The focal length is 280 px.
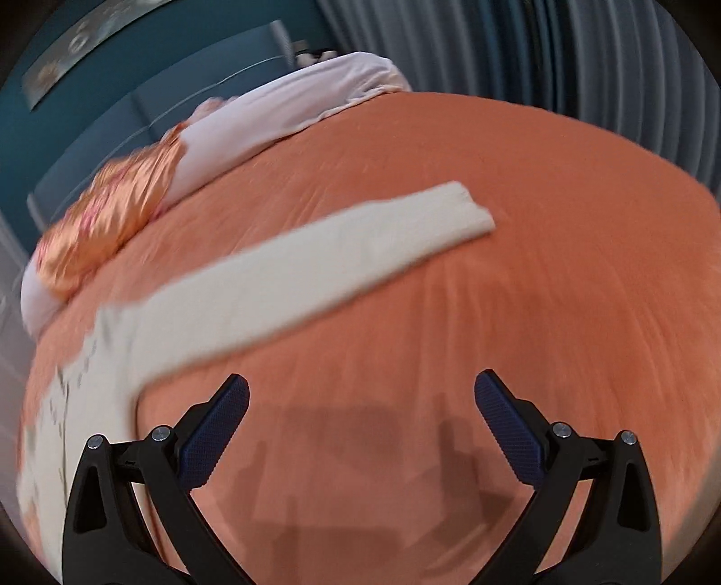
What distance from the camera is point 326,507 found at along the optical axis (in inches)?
4.07

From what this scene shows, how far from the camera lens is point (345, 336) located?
16.7 centimetres

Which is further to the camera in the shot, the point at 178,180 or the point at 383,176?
the point at 178,180

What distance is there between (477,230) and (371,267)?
83 mm

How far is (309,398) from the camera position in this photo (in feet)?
0.479

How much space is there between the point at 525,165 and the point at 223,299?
1.079ft

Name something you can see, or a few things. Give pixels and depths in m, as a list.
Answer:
- bedspread [540,293]: 0.143 m

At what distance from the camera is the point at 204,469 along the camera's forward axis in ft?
0.208

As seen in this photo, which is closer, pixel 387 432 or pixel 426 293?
pixel 387 432

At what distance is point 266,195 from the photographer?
354 mm

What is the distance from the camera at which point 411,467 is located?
10.8 cm

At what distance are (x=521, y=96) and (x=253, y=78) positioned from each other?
1.254m

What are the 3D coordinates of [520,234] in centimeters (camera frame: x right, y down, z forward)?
(11.8, -4.4, 17.7)

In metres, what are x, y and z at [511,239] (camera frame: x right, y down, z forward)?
(0.109, -0.039, 0.177)

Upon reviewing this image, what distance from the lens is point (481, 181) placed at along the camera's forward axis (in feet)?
0.762

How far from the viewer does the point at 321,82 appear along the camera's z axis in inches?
21.98

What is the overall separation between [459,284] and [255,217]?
0.852ft

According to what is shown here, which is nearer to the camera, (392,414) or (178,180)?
(392,414)
